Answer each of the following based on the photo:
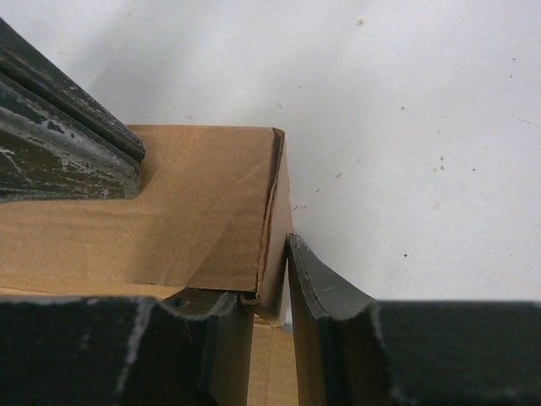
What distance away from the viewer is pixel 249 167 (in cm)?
10.2

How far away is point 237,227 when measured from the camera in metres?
0.094

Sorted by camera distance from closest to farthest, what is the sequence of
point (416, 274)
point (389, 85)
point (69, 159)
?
point (69, 159), point (416, 274), point (389, 85)

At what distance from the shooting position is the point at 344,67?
21.2cm

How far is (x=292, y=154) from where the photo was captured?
0.196 m

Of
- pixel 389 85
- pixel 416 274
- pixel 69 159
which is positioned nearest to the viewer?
pixel 69 159

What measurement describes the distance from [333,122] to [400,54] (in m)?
0.065

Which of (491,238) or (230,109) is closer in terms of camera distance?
(491,238)

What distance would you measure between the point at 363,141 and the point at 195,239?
134 mm

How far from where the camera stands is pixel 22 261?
0.302ft

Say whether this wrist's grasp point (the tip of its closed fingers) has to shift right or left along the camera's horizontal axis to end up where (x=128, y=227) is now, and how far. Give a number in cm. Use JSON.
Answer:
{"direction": "left", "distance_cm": 4.1}

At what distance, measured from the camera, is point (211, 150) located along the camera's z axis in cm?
10.4

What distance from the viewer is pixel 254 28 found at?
228mm

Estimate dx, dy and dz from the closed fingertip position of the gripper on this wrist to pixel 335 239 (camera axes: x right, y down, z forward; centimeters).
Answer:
(3.3, 0.5, 2.8)

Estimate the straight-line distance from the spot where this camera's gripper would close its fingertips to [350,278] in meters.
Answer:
0.051

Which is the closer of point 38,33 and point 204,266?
point 204,266

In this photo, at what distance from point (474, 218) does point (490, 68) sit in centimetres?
9.8

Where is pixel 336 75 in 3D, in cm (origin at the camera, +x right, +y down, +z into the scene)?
(3.8, -7.8, 21.0)

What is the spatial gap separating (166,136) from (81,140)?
1.15 inches

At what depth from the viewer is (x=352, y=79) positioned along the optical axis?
0.208 metres

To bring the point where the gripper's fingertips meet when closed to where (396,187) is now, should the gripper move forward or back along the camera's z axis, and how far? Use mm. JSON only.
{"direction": "forward", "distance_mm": 35}

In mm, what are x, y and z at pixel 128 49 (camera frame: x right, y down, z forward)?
(-104, -105, 232)

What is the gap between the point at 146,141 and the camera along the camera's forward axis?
10.5 centimetres

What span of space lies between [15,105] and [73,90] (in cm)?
1.6

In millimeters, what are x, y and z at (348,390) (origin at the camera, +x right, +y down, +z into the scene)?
(10, 27, 45)

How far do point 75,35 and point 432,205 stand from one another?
0.270 metres

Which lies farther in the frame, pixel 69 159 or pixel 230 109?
pixel 230 109
